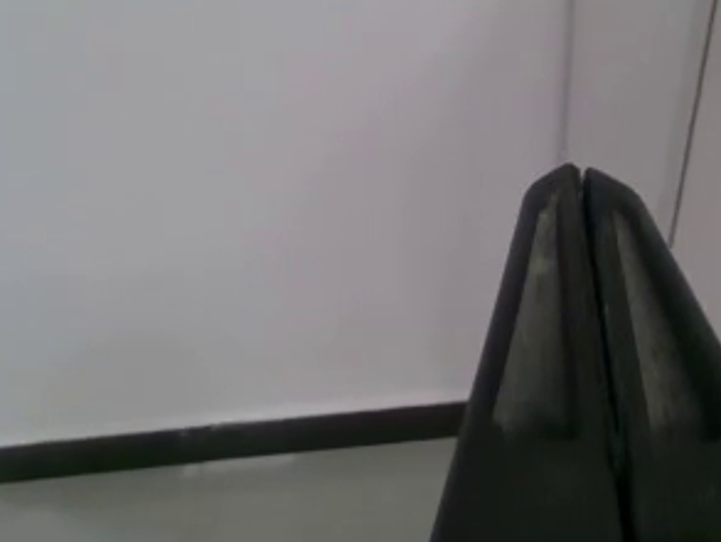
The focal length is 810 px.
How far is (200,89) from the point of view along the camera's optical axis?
67.2 cm

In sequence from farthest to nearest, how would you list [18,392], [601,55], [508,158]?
[18,392], [508,158], [601,55]

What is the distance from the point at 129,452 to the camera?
1068mm

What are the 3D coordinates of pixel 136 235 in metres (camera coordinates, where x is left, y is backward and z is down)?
(0.203, -0.796, -0.035)

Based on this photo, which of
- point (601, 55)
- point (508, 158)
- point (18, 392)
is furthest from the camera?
point (18, 392)

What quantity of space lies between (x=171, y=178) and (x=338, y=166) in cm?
14.6

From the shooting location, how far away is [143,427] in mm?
1041

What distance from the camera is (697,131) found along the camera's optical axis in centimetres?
38.1

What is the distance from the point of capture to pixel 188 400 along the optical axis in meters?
1.003

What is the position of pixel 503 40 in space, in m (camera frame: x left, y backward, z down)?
(-0.114, -0.626, -0.185)

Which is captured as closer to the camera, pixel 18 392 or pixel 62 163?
pixel 62 163

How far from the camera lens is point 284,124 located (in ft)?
2.279

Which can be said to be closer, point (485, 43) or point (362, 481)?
point (485, 43)

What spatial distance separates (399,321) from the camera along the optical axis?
2.936 feet

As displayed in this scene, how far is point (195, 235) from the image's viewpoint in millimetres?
795

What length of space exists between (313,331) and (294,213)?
182 millimetres

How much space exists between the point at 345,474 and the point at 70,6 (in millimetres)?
656

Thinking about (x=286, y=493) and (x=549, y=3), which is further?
(x=286, y=493)

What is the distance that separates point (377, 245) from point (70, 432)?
1.593 feet

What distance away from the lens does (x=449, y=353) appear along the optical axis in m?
0.939

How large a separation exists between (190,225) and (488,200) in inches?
10.99

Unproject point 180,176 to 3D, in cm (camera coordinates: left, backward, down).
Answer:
(15.3, -74.0, -8.4)

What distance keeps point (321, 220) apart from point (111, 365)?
32.8cm
